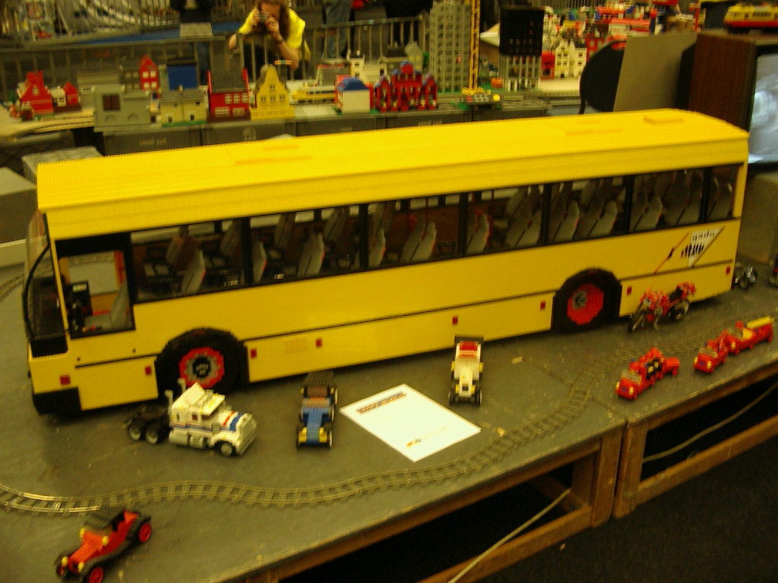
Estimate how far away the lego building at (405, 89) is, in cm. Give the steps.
Edge pixels: (374, 86), (437, 86)
True size ≈ 26.2 cm
Apparent size = 437 - 374 = 63 px
Focal length ≈ 850 px
Depth = focal length × true size / apparent size = 850 × 26.2 / 63 = 353.5 cm
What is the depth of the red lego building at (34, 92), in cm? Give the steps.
Edge pixels: (37, 70), (37, 114)
True size ≈ 19.1 cm
Apparent size = 114 - 70 = 44 px
Depth = focal length × true size / apparent size = 850 × 19.1 / 44 = 369.0 cm
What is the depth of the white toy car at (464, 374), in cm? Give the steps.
Edge pixels: (468, 336), (465, 400)
True size ≈ 16.7 cm
Apparent size = √((468 - 465)² + (400 - 336)²) = 64 px
Depth = focal length × true size / apparent size = 850 × 16.7 / 64 = 221.8 cm
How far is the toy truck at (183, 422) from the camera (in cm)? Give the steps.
Edge pixels: (127, 420), (254, 440)
True size ≈ 30.2 cm
Apparent size = √((254 - 127)² + (440 - 420)²) = 129 px
Depth = focal length × true size / apparent size = 850 × 30.2 / 129 = 199.0 cm
